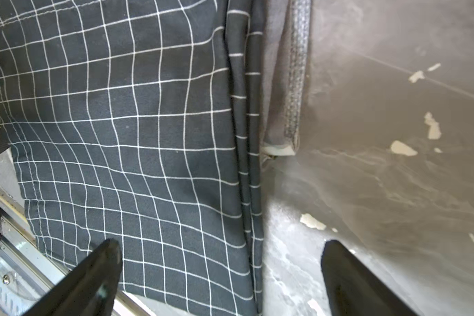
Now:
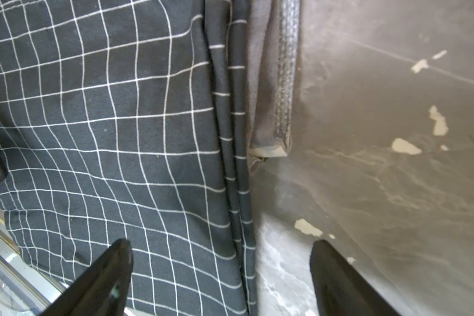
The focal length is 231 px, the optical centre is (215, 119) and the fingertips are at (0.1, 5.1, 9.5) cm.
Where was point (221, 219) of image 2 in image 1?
[234, 210]
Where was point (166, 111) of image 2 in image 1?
[186, 110]
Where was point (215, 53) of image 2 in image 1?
[234, 60]
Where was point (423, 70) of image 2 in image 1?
[419, 80]
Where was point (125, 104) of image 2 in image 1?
[147, 103]
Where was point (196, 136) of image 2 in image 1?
[214, 133]
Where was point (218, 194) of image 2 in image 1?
[232, 187]
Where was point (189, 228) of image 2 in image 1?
[202, 219]
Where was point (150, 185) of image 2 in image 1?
[168, 178]
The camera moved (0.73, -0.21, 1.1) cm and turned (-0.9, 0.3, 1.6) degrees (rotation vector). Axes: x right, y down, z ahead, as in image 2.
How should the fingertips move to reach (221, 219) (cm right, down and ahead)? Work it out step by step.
Same point in image 1: (234, 210)
Lens distortion: small
Without the rotation = (234, 210) rotated by (0.9, -0.3, -1.6) degrees = (235, 205)
Shift in x = 235 - 221 = 14 px
Pixels from centre = 235 - 215 = 20 px
Depth = (focal length * move right - pixels from centre * move ahead) / shift = (231 * 0.73 - 20 * 1.1) / 14 = (168.63 - 22) / 14 = 146.63 / 14 = 10.5 cm
Right of the camera ~ 0.3 cm
Down from the camera ~ 4.2 cm
From the fingertips = (right, down, depth) - fingertips = (0.3, 4.2, 10.5) - (0.1, 5.1, 9.5) = (0.2, -0.9, 1.0) cm
Would the fingertips close on that exact spot? maybe
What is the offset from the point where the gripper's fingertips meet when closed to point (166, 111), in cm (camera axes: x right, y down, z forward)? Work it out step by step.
Same point in image 1: (186, 110)
Lens distortion: small
Without the rotation = (186, 110) rotated by (0.9, -0.3, -1.6) degrees = (184, 107)
Shift in x = 184 - 166 = 18 px
Pixels from centre = 184 - 215 = -31 px
Depth = (focal length * move right - pixels from centre * move ahead) / shift = (231 * 0.73 - (-31) * 1.1) / 18 = (168.63 - (-34.1)) / 18 = 202.73 / 18 = 11.3 cm
Right of the camera = (x - centre x) * depth / focal length = (166 - 215) * 11.3 / 231 = -2.4 cm
Down from the camera = (y - centre y) * depth / focal length = (111 - 119) * 11.3 / 231 = -0.4 cm
From the fingertips = (right, down, depth) - fingertips = (-2.4, -0.4, 11.3) - (0.1, 5.1, 9.5) = (-2.5, -5.5, 1.8) cm
Would the fingertips close on that exact spot? no
